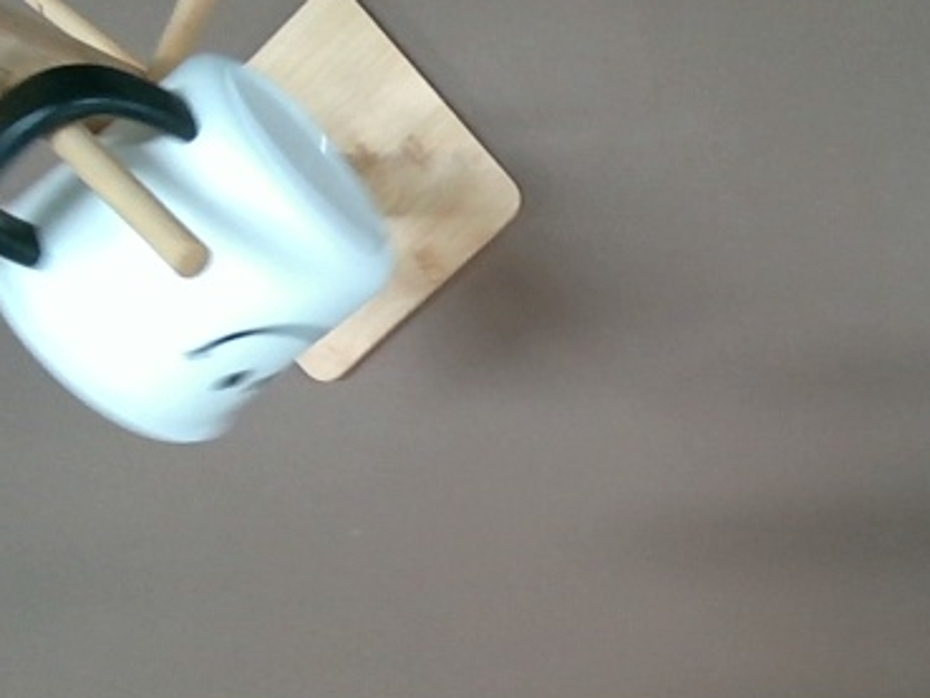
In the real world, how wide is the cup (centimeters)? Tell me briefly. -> The true width of the cup is 11.1 cm.
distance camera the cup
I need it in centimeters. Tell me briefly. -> Along the camera's viewing axis, the cup is 28.2 cm out.
